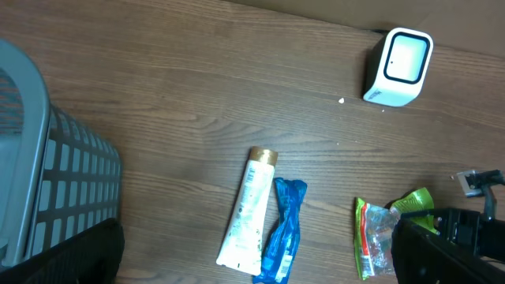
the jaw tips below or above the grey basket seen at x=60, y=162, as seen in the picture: below
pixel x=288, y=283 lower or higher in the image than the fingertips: lower
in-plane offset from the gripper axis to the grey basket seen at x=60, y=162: left 18.3 cm / down 5.1 cm
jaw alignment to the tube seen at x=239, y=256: left 2.4 cm / down 29.2 cm
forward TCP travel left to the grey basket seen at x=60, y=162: 13.7 cm
